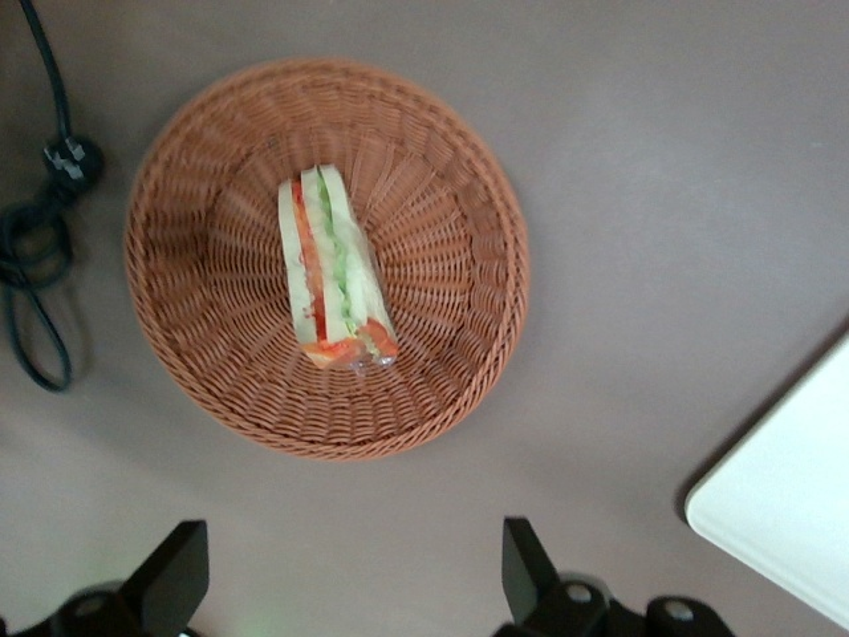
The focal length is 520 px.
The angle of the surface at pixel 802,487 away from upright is 89 degrees.
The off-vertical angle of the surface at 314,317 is 57 degrees.
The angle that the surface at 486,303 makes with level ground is 61 degrees.
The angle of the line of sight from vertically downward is 17 degrees.
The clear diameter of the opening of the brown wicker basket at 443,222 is 270 millimetres.
